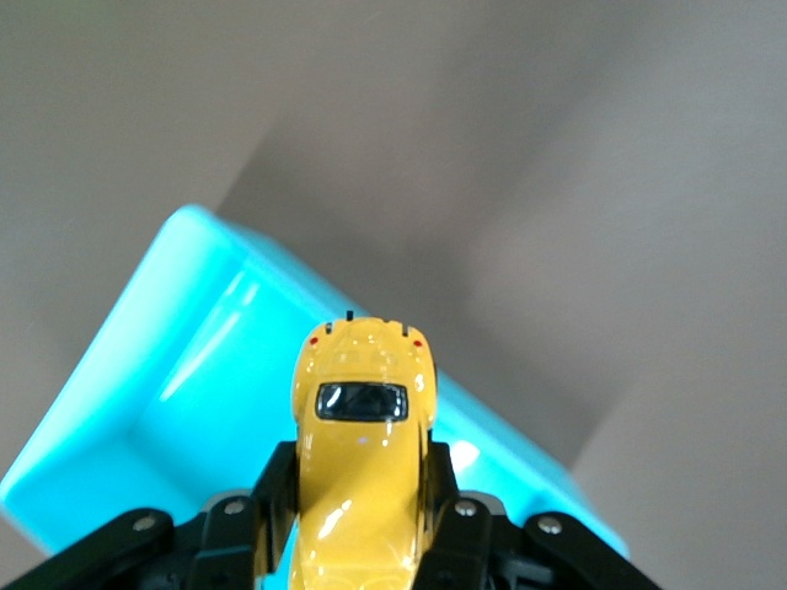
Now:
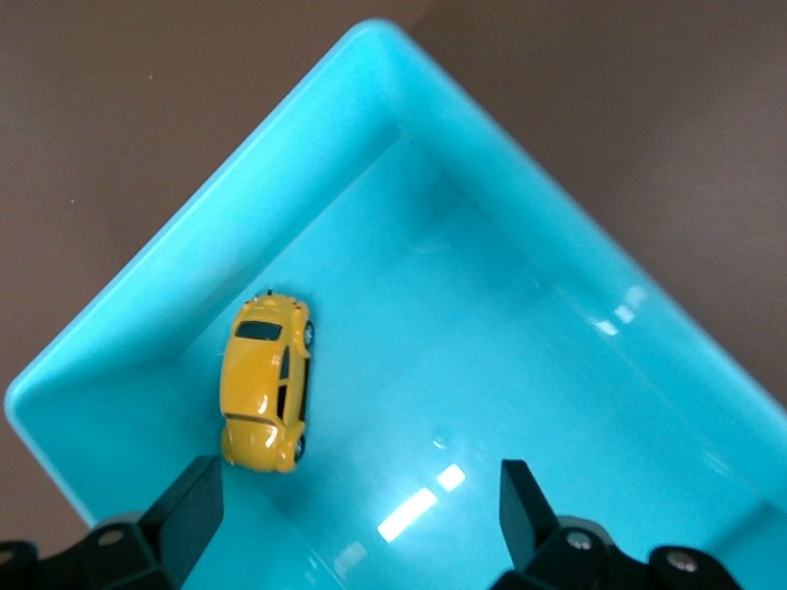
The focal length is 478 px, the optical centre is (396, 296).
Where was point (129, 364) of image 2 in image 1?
[93, 448]
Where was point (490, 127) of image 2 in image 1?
[275, 270]
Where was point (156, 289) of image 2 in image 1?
[93, 402]
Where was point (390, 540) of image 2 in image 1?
hidden
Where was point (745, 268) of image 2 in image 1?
[519, 303]
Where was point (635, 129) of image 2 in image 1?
[424, 212]
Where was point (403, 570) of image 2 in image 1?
hidden
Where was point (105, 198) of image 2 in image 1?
[56, 321]
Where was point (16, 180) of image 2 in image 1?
out of view
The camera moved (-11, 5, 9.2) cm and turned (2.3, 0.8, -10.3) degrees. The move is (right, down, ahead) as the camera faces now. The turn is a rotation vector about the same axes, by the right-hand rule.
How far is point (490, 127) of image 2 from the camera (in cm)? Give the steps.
Same point in image 1: (275, 270)
Lens distortion: small
Without the rotation = (275, 270) rotated by (-2.3, -0.8, 10.3) degrees = (273, 267)
Parallax in x = 273 - 490 = -217 px
Pixels from centre = 273 - 396 = -123 px
Depth = (focal length · move right - pixels from centre · move ahead) / parallax = (478 · (-11) - (-123) · 9.2) / (-217) = (-5258 - (-1131.6)) / (-217) = -4126.4 / (-217) = 19.0 cm
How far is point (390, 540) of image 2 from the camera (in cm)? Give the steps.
Same point in image 1: hidden, so can't triangulate
Estimated depth ≈ 28.8 cm
